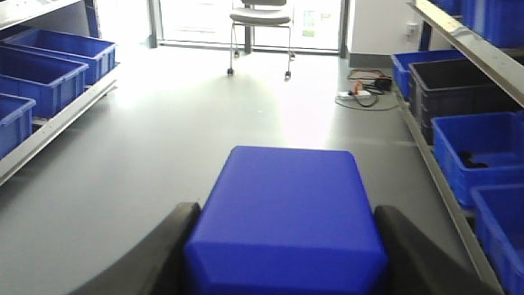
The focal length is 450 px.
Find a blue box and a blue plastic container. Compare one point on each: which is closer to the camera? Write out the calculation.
Blue box: at (60, 90), depth ≈ 219.8 cm
Blue plastic container: at (285, 260), depth ≈ 9.2 cm
Compare the depths: 9.2 < 219.8
Closer: blue plastic container
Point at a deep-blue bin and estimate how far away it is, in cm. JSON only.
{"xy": [14, 108], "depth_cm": 188.9}
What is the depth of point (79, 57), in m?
2.54
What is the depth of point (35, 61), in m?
2.33
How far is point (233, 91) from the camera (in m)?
3.05
